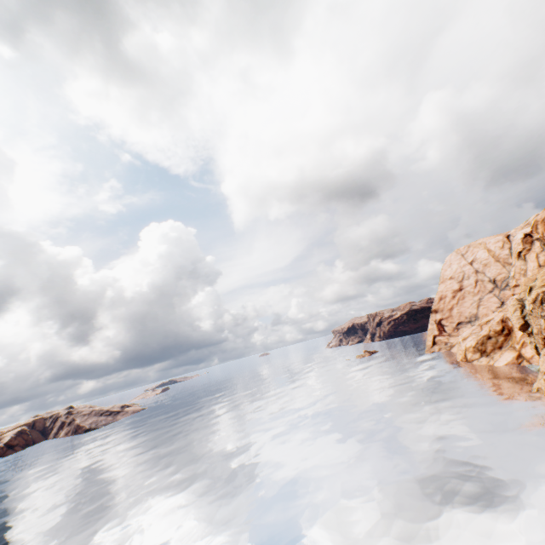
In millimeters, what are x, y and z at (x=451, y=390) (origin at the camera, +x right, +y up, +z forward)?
(28656, -18854, 43562)

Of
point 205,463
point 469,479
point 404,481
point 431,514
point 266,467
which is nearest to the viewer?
point 431,514

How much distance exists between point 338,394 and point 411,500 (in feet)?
129

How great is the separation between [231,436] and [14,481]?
53.9 meters

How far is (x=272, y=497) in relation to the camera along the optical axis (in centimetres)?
2733

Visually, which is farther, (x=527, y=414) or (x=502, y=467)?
(x=527, y=414)

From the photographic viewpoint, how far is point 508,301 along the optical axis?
54.9 metres

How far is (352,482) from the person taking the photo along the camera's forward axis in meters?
26.2

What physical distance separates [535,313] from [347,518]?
37.5m

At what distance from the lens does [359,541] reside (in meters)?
19.1

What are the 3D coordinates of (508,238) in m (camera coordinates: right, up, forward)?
(61.68, 9.00, 71.12)

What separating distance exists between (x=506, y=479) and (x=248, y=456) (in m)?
30.1

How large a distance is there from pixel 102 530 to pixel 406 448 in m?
34.5

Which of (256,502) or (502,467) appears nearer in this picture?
(502,467)

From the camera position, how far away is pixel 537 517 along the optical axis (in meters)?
17.2

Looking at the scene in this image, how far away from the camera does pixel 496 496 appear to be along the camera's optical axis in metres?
19.8

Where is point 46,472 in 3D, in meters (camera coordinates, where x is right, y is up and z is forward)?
(-51.13, -45.16, 61.62)

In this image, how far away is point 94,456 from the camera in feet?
208

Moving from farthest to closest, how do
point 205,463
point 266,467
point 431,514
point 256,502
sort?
point 205,463 > point 266,467 > point 256,502 > point 431,514

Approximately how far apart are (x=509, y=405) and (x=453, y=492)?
18759 mm

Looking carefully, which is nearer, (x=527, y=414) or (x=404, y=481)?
(x=404, y=481)

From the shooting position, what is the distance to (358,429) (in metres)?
38.1

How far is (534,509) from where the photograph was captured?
1775 centimetres
